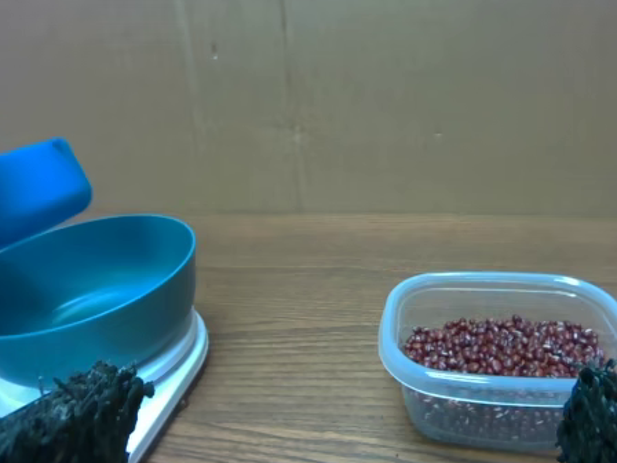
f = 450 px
Which direction and how far sideways to align the fingertips with the bowl at pixel (x=75, y=301), in centimeters? Round it.

25 left

Measure the sideways offset of the scale at pixel (x=172, y=369) from the jaws. [centimeters] Round it.

14 left

Distance from the end of the fingers to the small blue scoop, please. [centimeters] Round it.

28

How far does the hand need to go straight ahead to be even with the bowl at pixel (x=75, y=301), in centimeters? Round it.

25

How far must I push the gripper forward so the fingertips line up with the scale at pixel (x=172, y=369), in centimeters? Round it.

19

